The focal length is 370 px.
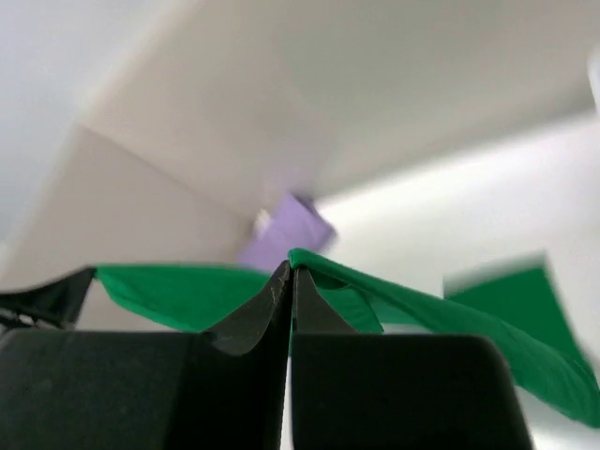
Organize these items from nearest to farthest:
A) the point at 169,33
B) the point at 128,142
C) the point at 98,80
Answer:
the point at 169,33
the point at 98,80
the point at 128,142

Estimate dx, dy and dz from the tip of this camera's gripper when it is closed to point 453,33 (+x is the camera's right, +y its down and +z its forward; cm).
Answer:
(22.4, -30.4, 40.1)

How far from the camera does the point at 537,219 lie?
608mm

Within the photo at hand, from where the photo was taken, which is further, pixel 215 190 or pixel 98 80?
pixel 215 190

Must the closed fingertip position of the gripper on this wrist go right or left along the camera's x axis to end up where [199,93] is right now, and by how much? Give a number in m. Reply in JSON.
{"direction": "left", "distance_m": 0.207}

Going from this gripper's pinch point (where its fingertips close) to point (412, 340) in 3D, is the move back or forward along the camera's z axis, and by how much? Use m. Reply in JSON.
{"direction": "back", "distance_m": 0.115}

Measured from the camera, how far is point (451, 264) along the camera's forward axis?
26.59 inches

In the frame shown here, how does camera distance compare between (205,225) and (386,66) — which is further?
(205,225)

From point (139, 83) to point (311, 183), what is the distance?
0.450 metres

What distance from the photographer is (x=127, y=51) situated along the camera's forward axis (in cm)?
66.1

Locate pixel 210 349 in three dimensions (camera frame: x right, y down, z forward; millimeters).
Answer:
(-11, 14, 41)

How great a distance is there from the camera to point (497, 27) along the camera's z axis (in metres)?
0.536

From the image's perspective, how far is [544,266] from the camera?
571 millimetres

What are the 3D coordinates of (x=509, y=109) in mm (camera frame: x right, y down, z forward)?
(369, -208, 669)

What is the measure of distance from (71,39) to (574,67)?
86.2 cm

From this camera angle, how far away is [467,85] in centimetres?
63.3

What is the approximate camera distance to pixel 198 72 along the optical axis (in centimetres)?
66.9

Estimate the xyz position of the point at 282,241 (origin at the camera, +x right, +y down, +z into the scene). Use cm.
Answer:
(-6.7, 5.0, 96.6)

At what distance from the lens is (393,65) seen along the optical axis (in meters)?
0.611

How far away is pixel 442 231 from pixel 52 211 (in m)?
0.814

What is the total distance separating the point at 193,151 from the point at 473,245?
2.156 feet

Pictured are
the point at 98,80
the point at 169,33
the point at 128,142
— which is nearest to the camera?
the point at 169,33

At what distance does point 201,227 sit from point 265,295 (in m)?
0.985

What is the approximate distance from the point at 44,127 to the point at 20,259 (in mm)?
350

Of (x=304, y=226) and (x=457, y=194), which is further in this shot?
(x=304, y=226)

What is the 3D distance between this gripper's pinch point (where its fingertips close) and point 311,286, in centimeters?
3.4

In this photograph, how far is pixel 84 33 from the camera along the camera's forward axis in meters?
0.645
